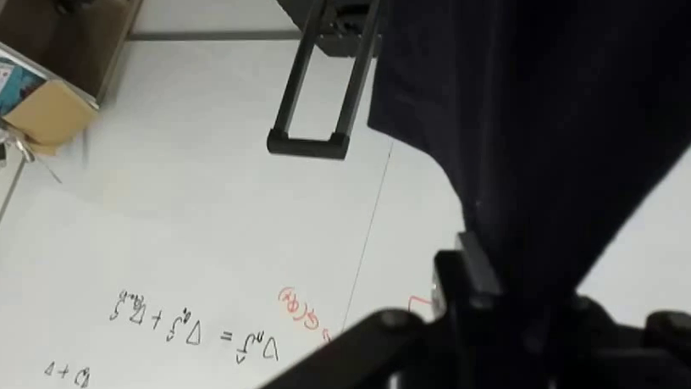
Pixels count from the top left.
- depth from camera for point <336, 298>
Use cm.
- The depth is 131.9 centimeters.
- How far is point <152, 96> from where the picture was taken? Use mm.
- I'd say 1767 millimeters.
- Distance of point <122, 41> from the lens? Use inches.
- Maybe 74.8 inches.
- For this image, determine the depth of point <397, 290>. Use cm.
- Roughly 124.9 centimeters.
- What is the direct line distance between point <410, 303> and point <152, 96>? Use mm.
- Close to 990 millimeters.
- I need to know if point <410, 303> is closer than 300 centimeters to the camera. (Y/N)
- Y.
